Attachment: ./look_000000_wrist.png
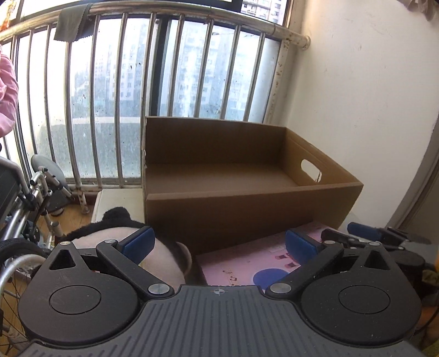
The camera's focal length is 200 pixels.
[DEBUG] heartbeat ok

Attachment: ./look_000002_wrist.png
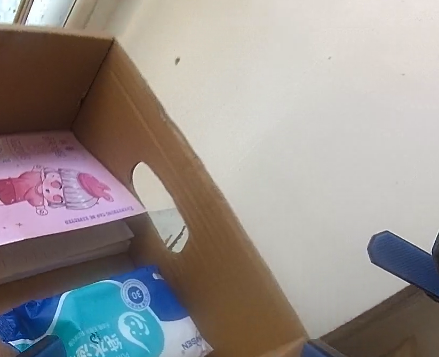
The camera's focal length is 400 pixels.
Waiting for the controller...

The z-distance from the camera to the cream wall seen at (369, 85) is 0.462 metres.
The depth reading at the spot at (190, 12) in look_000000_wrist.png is 0.570 metres.
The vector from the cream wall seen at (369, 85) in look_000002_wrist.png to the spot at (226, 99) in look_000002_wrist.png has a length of 0.226 metres.
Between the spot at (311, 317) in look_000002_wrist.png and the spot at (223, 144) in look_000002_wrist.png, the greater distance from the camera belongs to the spot at (223, 144) in look_000002_wrist.png.
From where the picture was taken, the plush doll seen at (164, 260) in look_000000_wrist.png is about 0.139 metres away.
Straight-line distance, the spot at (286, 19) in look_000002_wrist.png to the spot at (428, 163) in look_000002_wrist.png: 0.272 metres.
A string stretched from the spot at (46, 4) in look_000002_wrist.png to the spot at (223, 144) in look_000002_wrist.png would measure 0.533 metres.
